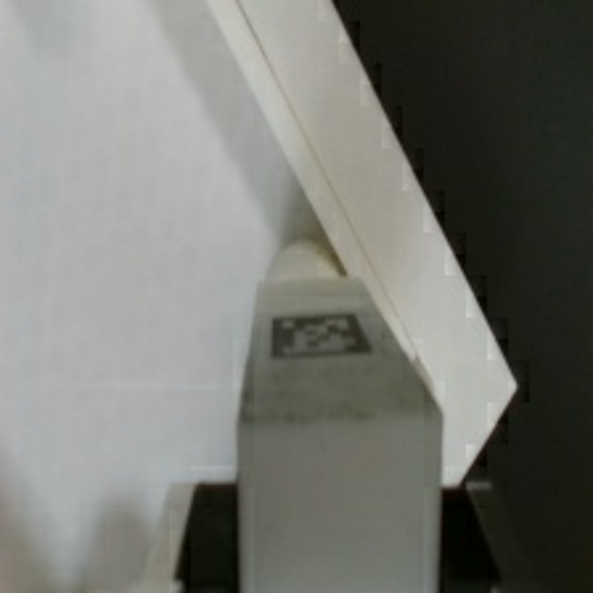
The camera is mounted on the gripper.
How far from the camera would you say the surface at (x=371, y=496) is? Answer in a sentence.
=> In this image, the depth of the surface at (x=371, y=496) is roughly 6.1 centimetres.
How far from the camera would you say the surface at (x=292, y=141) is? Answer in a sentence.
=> In this image, the depth of the surface at (x=292, y=141) is roughly 12.4 centimetres.
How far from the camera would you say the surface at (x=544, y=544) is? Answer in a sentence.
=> In this image, the depth of the surface at (x=544, y=544) is roughly 16.8 centimetres.
